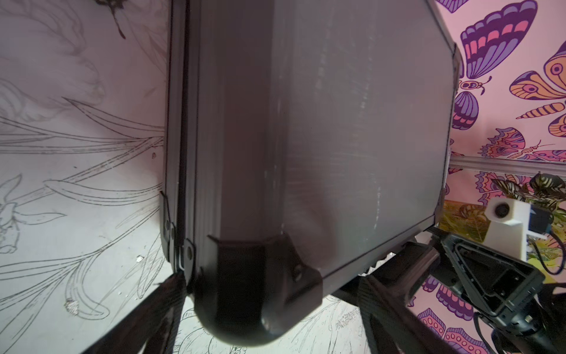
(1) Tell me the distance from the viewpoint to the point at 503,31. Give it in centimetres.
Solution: Around 35.7 cm.
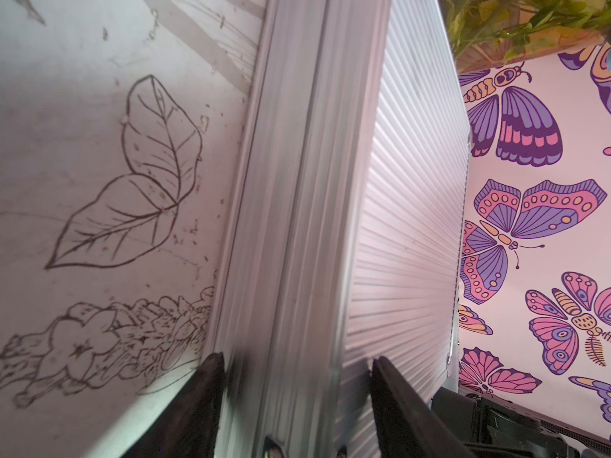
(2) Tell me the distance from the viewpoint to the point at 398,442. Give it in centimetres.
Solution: Around 8.0 cm.
